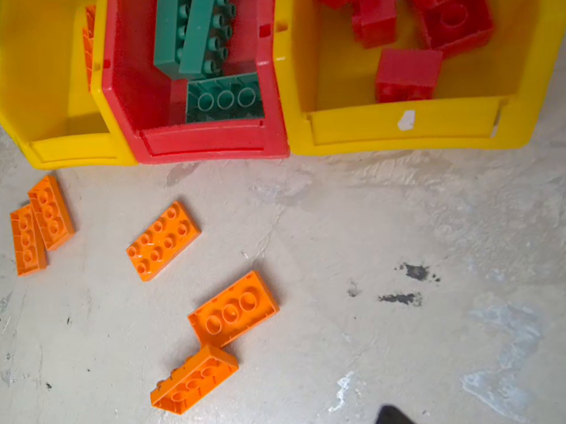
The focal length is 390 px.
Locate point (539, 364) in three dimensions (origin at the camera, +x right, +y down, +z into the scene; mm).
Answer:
(133, 78, 254)

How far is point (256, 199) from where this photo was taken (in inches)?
11.75

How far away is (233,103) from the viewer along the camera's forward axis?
11.05 inches

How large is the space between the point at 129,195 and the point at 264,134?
14.7 centimetres

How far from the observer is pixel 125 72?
260 mm

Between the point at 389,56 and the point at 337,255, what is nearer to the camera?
the point at 389,56

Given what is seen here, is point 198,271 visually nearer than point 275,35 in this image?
No

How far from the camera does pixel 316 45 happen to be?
27.5cm

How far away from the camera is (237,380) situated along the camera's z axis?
290 millimetres

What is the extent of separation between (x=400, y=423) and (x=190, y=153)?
220 millimetres

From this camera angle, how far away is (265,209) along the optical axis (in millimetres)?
296

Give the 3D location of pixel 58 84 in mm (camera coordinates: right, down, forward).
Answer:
(-216, -117, 337)

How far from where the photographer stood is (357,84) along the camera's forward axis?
11.13 inches

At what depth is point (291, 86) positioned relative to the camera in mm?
227

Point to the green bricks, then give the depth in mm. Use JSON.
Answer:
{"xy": [199, 29], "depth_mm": 281}

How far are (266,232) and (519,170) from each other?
15.1 cm

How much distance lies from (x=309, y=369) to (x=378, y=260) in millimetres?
83

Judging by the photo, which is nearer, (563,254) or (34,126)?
(563,254)
